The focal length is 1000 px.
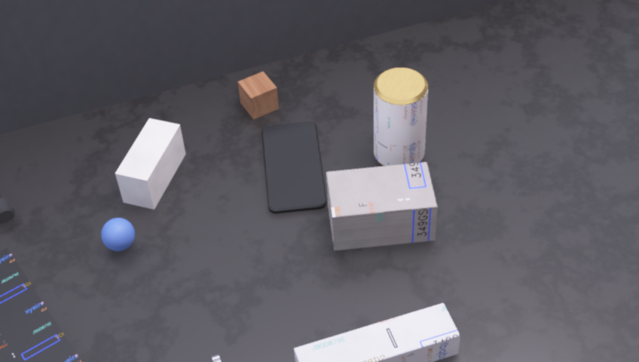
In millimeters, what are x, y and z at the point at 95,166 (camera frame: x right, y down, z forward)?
(-294, -19, 1308)

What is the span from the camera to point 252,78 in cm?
135.3

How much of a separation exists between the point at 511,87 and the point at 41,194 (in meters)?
0.65

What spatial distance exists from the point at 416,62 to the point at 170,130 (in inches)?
14.78

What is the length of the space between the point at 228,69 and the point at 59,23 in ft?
1.00

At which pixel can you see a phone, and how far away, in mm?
(293, 167), 1281 mm

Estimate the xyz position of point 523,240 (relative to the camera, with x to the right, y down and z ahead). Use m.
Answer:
(0.244, 0.072, 1.195)

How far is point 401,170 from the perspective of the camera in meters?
1.20

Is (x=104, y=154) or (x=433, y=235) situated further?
(x=104, y=154)

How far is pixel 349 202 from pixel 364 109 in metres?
0.23

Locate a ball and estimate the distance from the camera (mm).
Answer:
(117, 234), 1182 mm

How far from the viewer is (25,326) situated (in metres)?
1.13

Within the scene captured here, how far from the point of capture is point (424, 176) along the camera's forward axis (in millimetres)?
1187

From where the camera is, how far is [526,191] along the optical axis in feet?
4.10

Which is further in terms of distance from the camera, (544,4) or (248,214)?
(544,4)

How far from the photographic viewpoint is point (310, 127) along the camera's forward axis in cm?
133.0

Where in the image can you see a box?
(381, 206)

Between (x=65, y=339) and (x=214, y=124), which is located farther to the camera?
(x=214, y=124)

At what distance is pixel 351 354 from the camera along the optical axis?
3.461ft

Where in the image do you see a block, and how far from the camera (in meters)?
(258, 95), 1.331 meters

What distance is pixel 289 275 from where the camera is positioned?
3.853 feet
